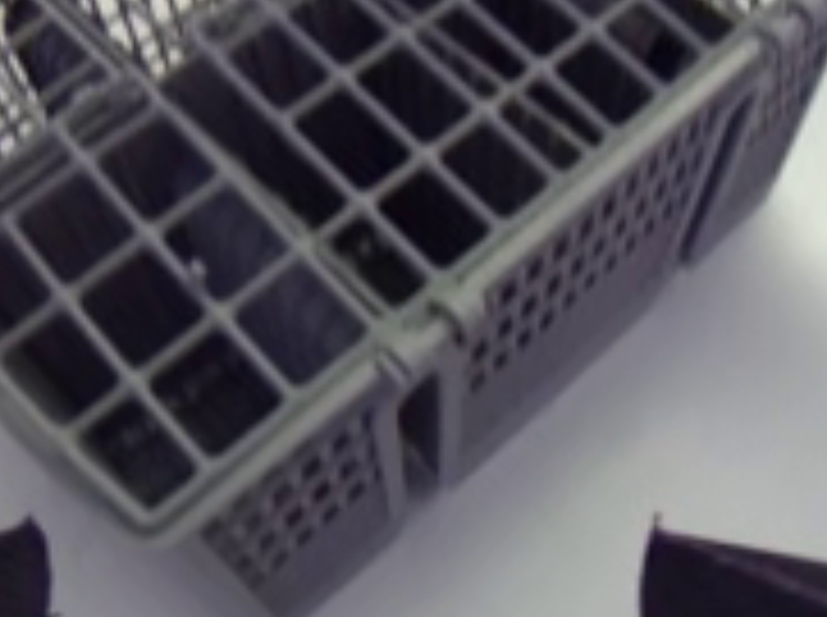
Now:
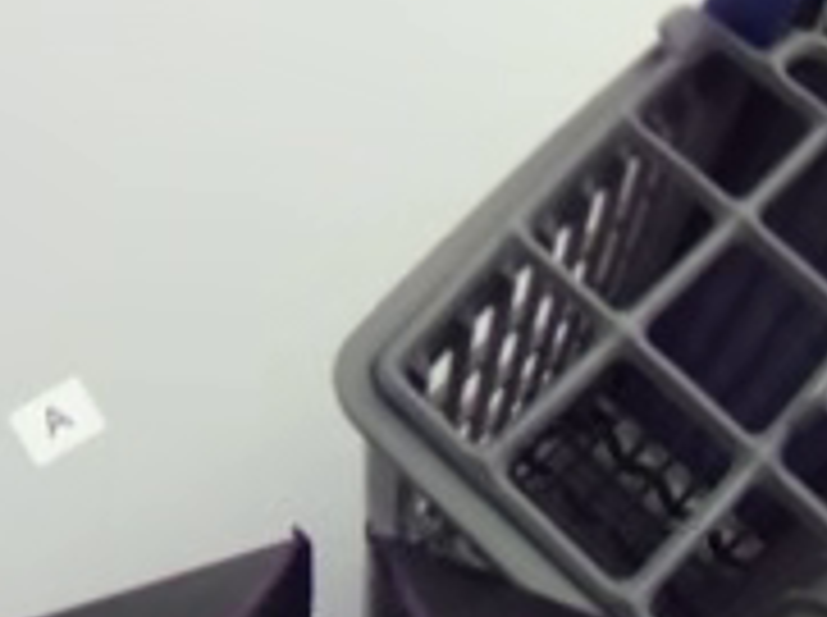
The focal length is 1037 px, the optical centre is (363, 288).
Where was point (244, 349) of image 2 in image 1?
out of view
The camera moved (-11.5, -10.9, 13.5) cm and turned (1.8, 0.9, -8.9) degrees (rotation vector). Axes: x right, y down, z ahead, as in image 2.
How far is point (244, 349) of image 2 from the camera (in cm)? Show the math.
Match in image 1: out of view, so can't triangulate
Estimated depth ≈ 22.8 cm
